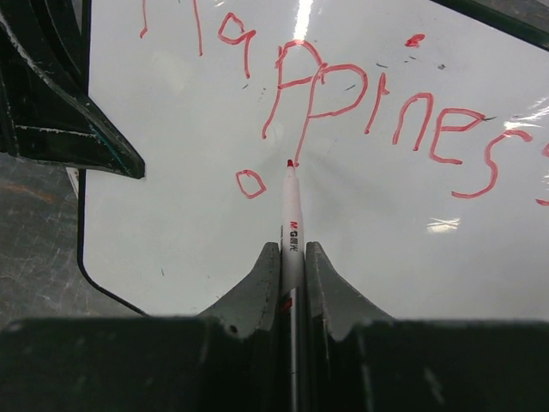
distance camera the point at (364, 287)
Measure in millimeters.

227

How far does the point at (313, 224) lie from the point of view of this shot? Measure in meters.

0.22

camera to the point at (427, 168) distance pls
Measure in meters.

0.18

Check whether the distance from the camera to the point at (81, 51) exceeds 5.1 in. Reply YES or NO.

YES

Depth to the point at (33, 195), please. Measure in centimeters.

39

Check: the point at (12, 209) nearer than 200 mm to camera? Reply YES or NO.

NO

